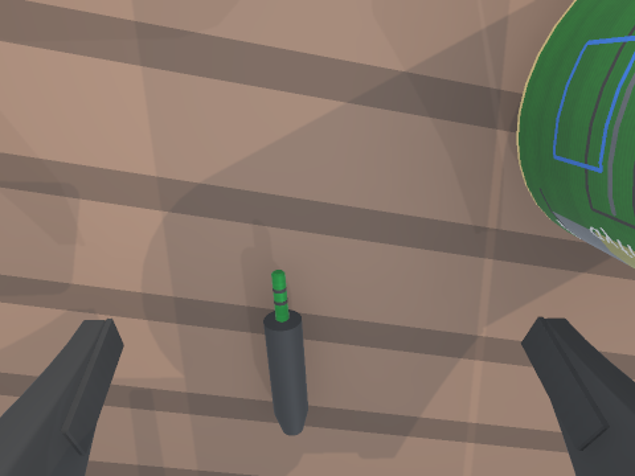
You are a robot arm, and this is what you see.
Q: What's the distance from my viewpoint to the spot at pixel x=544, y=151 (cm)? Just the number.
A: 8.5
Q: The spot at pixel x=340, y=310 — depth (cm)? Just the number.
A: 11.2
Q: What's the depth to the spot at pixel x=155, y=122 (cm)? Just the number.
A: 8.9
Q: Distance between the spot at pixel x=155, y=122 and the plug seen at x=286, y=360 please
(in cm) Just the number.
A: 6.6
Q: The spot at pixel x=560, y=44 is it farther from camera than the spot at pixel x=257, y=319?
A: no
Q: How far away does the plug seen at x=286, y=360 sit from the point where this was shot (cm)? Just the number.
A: 10.4
